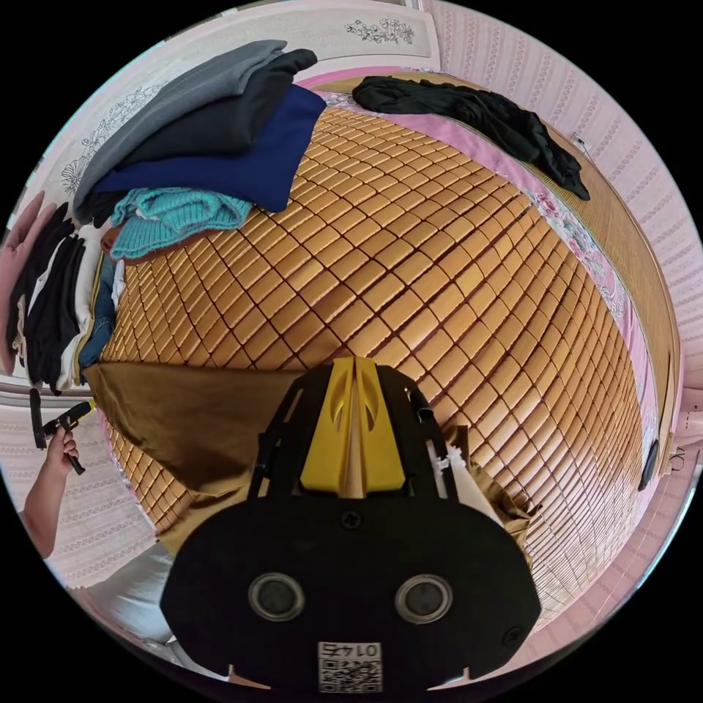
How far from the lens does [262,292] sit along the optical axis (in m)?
0.21

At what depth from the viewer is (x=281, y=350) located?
205 millimetres

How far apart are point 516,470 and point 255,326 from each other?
1.149 feet

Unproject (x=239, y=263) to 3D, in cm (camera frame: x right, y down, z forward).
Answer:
(-14.5, -12.1, 22.3)

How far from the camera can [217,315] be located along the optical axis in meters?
0.22

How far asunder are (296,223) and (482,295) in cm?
23.9

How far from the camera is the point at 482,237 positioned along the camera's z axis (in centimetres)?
19.5

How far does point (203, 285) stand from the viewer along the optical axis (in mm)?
229

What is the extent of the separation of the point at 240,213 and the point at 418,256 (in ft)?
0.69

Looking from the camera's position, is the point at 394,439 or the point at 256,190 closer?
the point at 394,439

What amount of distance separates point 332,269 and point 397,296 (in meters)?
0.07

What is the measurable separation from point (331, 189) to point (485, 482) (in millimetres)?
416

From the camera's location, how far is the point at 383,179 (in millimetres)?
221

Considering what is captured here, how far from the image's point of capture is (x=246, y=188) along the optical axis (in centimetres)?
15.3

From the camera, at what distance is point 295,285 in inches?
8.34

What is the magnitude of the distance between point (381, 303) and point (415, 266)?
5.7cm

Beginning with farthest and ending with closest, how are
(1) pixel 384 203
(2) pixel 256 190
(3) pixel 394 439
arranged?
(1) pixel 384 203, (2) pixel 256 190, (3) pixel 394 439

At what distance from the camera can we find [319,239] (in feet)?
0.71

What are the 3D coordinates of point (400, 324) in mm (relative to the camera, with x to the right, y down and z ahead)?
(47, -33, 197)

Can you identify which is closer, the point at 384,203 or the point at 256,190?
the point at 256,190

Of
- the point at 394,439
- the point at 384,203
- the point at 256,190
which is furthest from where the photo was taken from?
the point at 384,203

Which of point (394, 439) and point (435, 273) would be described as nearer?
point (394, 439)

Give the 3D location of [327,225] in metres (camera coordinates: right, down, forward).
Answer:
(-0.031, -0.162, 0.218)
